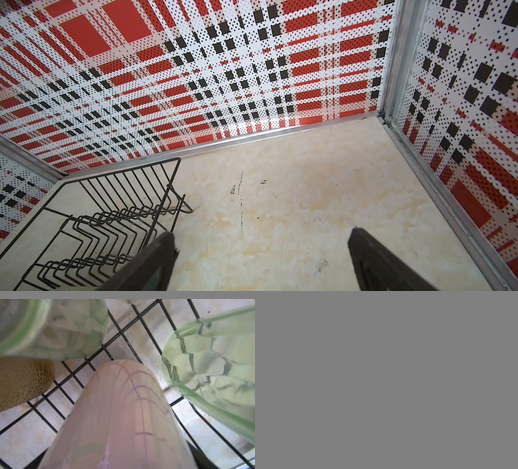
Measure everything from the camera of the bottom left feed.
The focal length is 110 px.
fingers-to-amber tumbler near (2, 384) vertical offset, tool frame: Up: 4.6 centimeters
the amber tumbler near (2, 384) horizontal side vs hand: Left
